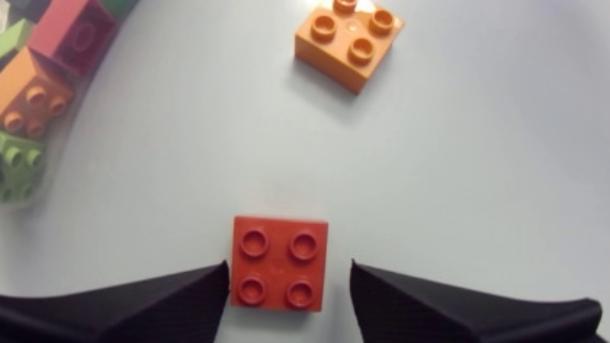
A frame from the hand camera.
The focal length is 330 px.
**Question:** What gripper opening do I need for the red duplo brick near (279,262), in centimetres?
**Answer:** I'd estimate 3.2 centimetres.

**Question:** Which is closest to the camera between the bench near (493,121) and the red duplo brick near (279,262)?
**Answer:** The red duplo brick, it seems.

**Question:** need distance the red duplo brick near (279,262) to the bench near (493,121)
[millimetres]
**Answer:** I'd say 113 millimetres.

